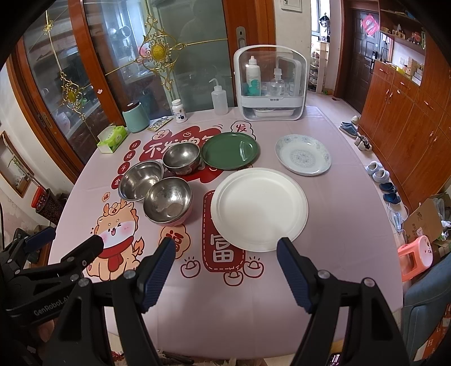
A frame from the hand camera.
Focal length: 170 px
The estimated depth of the blue-patterned plate at (x=303, y=154) from the camera is 49.1 centimetres.
Between the white plate at (x=259, y=208) and the green plate at (x=230, y=150), the one more in the foreground is the white plate.
The breadth of the white plate at (x=259, y=208) is about 23.7 centimetres.
